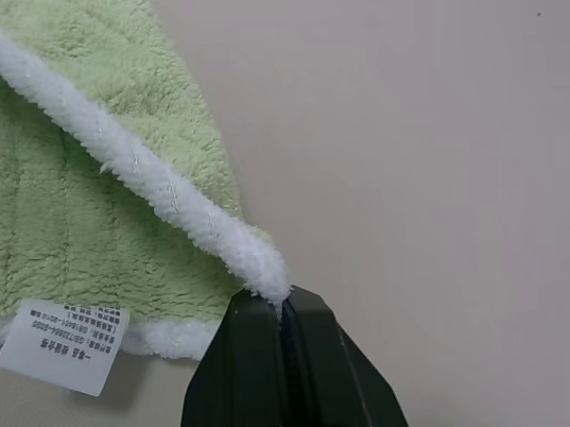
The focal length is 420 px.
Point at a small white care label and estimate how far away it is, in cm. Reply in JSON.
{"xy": [64, 345], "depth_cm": 9.6}
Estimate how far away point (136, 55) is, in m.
0.11
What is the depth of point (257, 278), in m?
0.08
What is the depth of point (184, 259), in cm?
10.4
